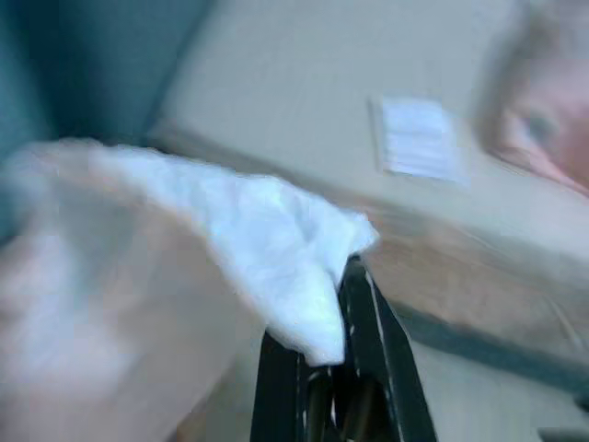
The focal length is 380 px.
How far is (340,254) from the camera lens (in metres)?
0.087

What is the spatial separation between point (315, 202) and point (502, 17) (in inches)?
46.16

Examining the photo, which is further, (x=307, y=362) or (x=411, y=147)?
(x=411, y=147)

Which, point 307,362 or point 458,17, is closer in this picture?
point 307,362

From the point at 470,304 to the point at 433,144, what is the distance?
30.5cm

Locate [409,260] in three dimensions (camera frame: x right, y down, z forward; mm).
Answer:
(169, 60, 564)

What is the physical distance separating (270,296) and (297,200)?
0.118 ft

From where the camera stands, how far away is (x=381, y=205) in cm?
50.6

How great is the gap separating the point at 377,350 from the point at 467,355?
829 millimetres

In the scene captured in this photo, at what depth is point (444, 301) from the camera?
679 millimetres

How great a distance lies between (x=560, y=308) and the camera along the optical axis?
0.609 m

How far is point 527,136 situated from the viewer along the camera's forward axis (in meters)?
0.573

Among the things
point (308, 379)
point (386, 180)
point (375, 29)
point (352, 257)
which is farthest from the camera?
point (375, 29)

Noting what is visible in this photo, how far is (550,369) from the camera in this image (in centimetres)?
79.0

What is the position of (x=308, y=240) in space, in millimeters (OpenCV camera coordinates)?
(3, 5, 84)

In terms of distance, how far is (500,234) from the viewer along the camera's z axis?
0.509 m

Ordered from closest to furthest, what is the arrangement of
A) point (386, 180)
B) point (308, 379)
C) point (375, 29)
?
point (308, 379) → point (386, 180) → point (375, 29)

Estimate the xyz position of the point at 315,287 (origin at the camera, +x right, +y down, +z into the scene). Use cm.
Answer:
(0.3, 1.3, 7.2)

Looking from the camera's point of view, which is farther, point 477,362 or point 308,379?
point 477,362

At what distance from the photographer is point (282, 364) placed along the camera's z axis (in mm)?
68

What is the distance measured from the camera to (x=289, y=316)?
0.224ft

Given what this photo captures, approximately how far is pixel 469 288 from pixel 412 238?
17.3cm
